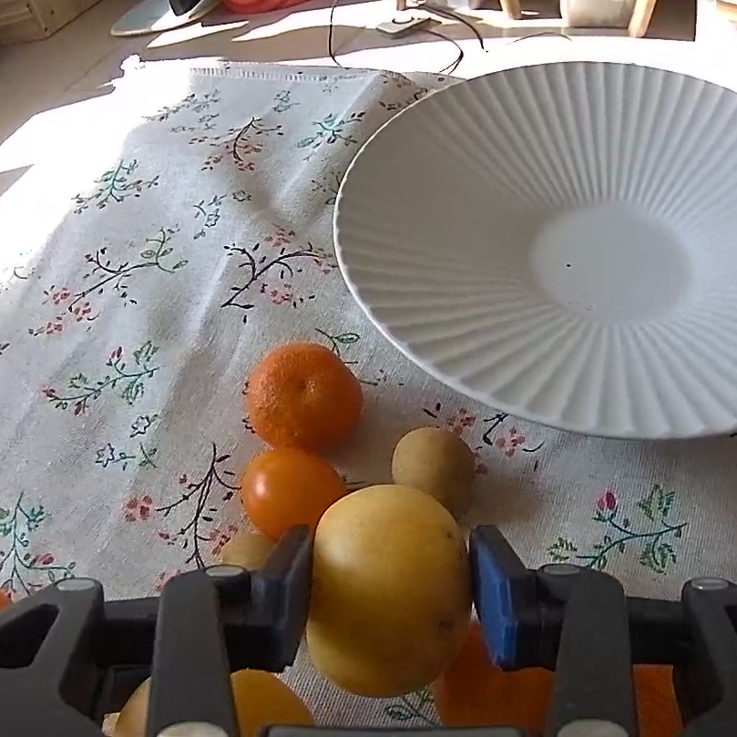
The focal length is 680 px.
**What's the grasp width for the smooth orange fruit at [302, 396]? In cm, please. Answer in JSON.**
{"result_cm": 3.7}

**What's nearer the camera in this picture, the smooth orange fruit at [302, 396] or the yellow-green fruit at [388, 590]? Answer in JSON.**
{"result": "yellow-green fruit"}

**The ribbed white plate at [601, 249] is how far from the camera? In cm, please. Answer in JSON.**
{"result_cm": 26.3}

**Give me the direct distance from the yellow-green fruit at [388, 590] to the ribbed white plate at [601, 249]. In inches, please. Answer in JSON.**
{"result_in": 7.6}

